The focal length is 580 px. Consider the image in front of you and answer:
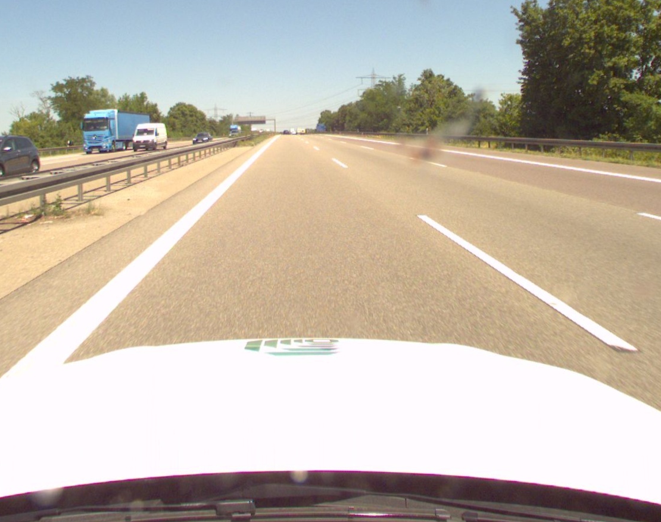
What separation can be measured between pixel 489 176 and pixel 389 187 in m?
4.41

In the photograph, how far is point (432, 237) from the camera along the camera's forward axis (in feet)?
26.5

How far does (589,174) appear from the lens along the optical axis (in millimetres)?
17841

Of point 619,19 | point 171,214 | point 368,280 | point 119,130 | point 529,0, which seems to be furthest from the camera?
point 119,130

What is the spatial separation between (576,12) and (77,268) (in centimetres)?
3411

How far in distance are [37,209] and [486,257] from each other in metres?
7.89

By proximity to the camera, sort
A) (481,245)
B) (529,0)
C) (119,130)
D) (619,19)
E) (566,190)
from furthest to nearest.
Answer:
(119,130) → (529,0) → (619,19) → (566,190) → (481,245)

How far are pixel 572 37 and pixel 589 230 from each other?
92.8ft

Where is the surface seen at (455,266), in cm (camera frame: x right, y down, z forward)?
(132, 2, 650)

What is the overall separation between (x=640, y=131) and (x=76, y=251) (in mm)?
30124

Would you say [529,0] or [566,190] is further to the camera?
[529,0]

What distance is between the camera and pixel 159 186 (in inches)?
608

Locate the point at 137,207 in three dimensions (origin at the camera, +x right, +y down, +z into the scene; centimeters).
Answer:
(-384, -102, 1123)

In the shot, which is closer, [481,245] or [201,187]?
[481,245]

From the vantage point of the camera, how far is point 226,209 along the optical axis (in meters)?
10.8

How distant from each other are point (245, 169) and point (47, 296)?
52.5ft

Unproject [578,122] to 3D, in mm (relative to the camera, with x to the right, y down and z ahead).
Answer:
(14235, -7962, 33715)

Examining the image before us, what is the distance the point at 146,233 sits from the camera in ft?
27.5

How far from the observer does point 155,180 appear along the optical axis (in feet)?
57.4

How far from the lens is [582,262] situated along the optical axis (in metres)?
6.76

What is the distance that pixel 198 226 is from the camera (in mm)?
8915

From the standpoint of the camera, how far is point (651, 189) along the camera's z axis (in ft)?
45.4

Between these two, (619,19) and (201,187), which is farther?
(619,19)
